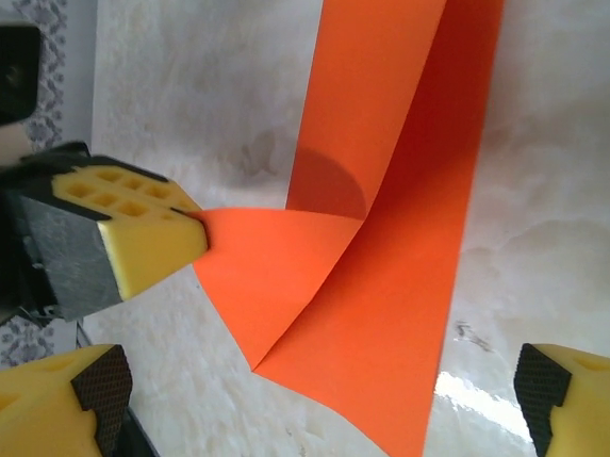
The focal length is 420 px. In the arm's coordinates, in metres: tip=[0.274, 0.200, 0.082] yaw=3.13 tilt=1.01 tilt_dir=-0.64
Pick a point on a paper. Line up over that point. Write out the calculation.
Paper: at (358, 336)
Where the gripper would land: (495, 322)
Offset right in the picture: about -0.065 m
Offset up in the picture: about -0.016 m
Picture right, in the arm's axes = (cos(yaw), sin(yaw)) = (cos(3.13), sin(3.13)) = (-1.000, 0.012)
Picture up, in the arm's axes = (-sin(yaw), cos(yaw)) = (-0.012, -1.000)
Move = offset right * picture right + offset up * picture up = -0.065 * (-1.000, 0.012) + (-0.016) * (-0.012, -1.000) = (0.065, 0.015) m
Target = tip + move = (0.274, 0.200) + (0.065, 0.015) = (0.339, 0.215) m
Length of the move = sqrt(0.065^2 + 0.015^2) = 0.067 m
Lined up to begin with (within 0.02 m)? 0.067 >= 0.02, so no
